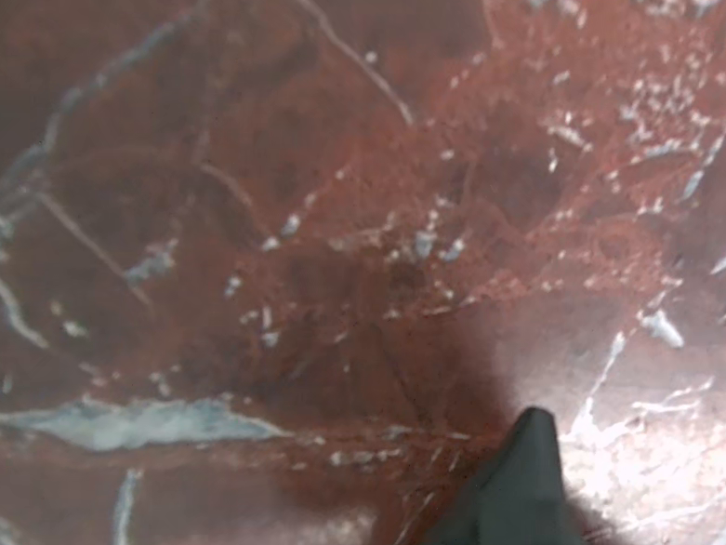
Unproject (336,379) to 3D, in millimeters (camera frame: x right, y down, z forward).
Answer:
(-3, 17, 108)

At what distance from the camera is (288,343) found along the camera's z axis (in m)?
0.11

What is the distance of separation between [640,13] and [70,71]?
8.2cm

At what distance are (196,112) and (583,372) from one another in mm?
71

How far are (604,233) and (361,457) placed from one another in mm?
55

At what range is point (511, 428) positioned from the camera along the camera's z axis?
0.352 feet

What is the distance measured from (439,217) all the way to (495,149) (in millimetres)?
13

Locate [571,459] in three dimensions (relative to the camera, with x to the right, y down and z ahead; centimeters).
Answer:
(3.8, 3.2, 10.8)

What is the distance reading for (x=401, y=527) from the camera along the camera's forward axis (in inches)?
4.44

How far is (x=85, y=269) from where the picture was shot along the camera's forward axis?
0.11 m

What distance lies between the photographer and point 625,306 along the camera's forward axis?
0.10m

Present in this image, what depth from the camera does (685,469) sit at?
0.351 feet

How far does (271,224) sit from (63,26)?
0.114ft

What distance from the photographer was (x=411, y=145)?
0.324ft

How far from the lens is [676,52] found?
9.2cm

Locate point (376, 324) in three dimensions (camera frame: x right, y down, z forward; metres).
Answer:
(0.003, 0.008, 0.105)

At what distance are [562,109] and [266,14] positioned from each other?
4.4cm

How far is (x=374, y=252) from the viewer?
0.336 ft
